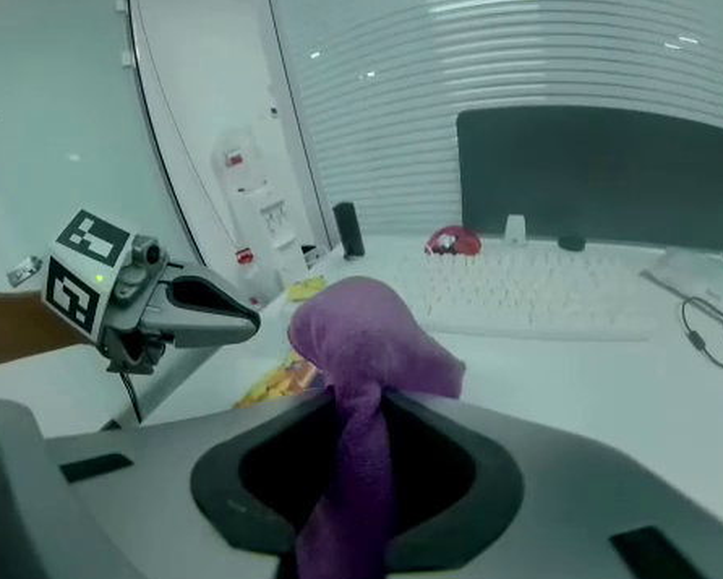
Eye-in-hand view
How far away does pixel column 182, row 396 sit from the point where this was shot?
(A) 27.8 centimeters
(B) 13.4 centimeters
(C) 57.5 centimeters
A
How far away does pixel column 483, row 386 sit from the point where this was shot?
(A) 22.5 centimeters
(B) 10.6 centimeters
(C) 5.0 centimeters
A
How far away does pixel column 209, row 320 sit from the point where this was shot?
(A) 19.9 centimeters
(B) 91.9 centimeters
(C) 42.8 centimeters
A
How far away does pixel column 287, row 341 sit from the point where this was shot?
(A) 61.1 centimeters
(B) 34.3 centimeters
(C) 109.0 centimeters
B
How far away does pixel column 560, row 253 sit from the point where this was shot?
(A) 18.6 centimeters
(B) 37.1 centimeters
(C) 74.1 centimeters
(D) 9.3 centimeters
B
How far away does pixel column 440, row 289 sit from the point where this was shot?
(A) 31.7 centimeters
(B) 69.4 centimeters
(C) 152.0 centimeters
A
